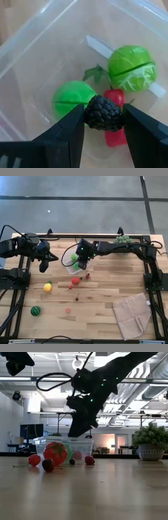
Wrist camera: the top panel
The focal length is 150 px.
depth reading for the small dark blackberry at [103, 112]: 3.7 inches
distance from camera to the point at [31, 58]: 8.3 inches
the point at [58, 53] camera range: 8.2 inches
